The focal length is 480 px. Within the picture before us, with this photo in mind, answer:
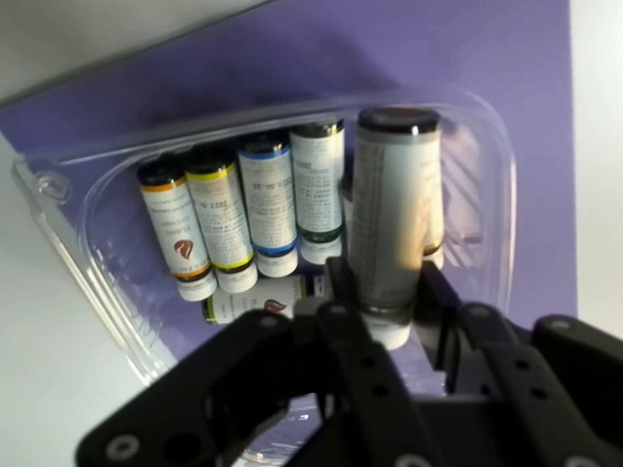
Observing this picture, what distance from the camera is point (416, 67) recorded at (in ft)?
0.708

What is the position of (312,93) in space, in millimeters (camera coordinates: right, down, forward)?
(0, -65, 223)

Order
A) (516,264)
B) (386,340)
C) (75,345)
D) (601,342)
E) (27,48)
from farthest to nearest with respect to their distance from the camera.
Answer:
(75,345) → (516,264) → (27,48) → (386,340) → (601,342)

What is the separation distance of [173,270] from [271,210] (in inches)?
2.71

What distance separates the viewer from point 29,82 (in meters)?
0.220

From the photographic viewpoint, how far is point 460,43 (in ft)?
0.689

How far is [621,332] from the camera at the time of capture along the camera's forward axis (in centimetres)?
31.3

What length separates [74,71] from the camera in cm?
21.7

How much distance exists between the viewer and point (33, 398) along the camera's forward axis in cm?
36.5

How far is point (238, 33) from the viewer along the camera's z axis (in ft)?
0.680

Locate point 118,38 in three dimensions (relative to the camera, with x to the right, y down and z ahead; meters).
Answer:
(-0.085, -0.085, 0.209)

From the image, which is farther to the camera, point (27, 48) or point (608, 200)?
point (608, 200)

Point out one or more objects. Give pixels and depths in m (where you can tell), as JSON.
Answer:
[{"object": "white-capped bottle", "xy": [388, 215], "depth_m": 0.149}, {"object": "purple mat", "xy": [542, 168], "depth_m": 0.244}, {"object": "clear container", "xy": [508, 208]}]

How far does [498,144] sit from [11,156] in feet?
0.800

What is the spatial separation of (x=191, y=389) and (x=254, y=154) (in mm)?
136

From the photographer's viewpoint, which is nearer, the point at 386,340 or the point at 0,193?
the point at 386,340

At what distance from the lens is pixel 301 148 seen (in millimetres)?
212

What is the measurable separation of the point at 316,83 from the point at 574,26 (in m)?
0.110
